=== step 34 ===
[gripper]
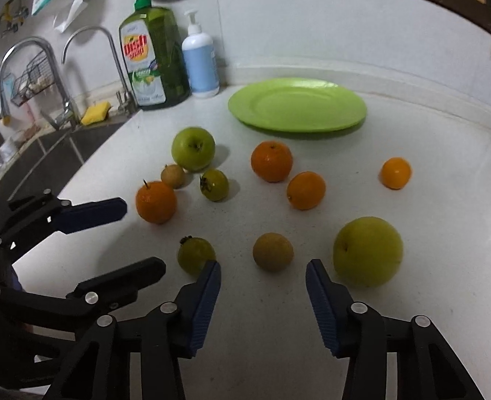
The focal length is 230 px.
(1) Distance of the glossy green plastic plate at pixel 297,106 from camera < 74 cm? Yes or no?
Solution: yes
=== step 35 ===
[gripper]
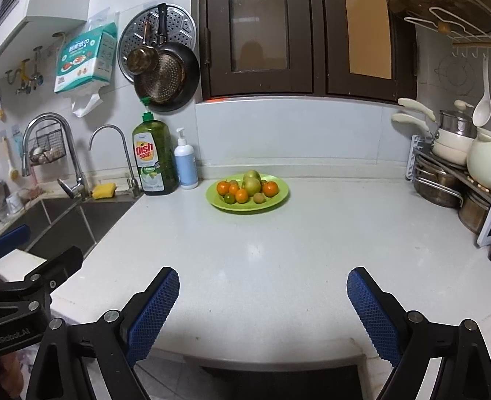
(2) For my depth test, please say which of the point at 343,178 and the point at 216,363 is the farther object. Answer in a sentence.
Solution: Of the point at 343,178 and the point at 216,363, the more distant from the viewpoint is the point at 343,178.
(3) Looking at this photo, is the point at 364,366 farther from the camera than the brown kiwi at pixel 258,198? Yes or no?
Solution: no
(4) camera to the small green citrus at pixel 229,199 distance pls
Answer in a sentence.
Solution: From the lens, the small green citrus at pixel 229,199 is about 56.3 cm away.
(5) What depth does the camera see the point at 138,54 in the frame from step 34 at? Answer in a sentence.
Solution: The point at 138,54 in the frame from step 34 sits 32.5 cm from the camera.
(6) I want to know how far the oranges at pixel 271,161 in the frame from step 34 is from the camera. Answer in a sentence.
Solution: By my estimate, the oranges at pixel 271,161 in the frame from step 34 is 20.7 cm from the camera.
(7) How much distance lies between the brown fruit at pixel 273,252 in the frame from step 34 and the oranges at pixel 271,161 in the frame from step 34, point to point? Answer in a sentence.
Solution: The real-world distance between the brown fruit at pixel 273,252 in the frame from step 34 and the oranges at pixel 271,161 in the frame from step 34 is approximately 9.1 cm.
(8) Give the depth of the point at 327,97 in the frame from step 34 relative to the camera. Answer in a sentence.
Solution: The depth of the point at 327,97 in the frame from step 34 is 35.2 cm.
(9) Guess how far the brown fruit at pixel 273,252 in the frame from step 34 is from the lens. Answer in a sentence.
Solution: The z-distance from the camera to the brown fruit at pixel 273,252 in the frame from step 34 is 15.0 cm.
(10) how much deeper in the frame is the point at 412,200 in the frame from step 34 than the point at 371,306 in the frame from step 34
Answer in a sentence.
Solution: The range offset of the point at 412,200 in the frame from step 34 beyond the point at 371,306 in the frame from step 34 is 5.8 cm.
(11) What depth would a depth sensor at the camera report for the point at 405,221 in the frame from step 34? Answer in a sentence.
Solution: The z-distance from the camera to the point at 405,221 in the frame from step 34 is 17.3 cm.
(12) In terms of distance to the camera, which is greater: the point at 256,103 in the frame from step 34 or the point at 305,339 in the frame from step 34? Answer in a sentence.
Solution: Of the point at 256,103 in the frame from step 34 and the point at 305,339 in the frame from step 34, the one farther from the camera is the point at 256,103 in the frame from step 34.
